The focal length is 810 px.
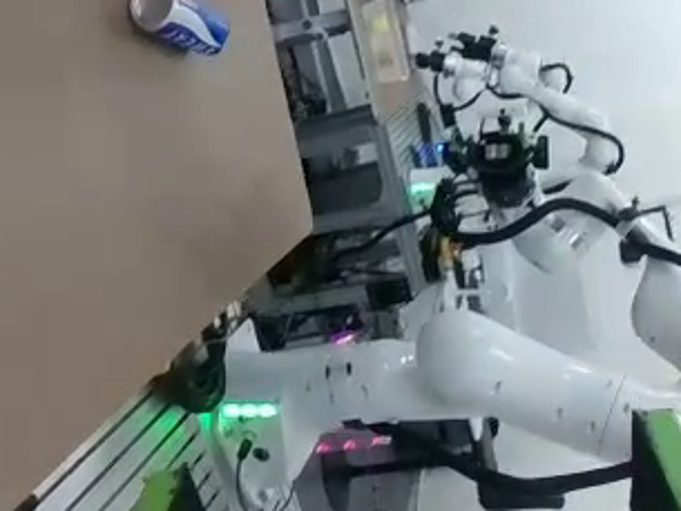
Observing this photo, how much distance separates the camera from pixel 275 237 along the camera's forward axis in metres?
1.025

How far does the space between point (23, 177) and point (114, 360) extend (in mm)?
167

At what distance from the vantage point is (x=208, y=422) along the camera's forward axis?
3.396 feet

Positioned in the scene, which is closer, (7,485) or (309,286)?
(7,485)

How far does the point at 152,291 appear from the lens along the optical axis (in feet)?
2.328

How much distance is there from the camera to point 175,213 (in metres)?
0.771

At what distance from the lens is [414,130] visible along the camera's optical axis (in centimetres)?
286.0

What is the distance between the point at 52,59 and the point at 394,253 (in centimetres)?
236.7

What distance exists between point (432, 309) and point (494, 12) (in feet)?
6.868

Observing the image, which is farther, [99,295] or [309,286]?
[309,286]

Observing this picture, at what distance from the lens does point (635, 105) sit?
4196 mm

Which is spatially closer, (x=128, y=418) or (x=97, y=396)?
(x=97, y=396)

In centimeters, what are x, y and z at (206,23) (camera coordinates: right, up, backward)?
(-13.9, 23.5, -79.8)

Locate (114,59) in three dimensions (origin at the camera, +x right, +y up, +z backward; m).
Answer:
(-0.205, 0.174, -0.696)

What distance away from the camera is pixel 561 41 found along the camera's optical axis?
13.876 feet

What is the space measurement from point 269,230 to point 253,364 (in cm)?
19.7

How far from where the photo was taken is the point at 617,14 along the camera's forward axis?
4.094 m

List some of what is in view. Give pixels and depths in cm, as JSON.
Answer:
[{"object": "blue can", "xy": [179, 18], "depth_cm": 74.4}]
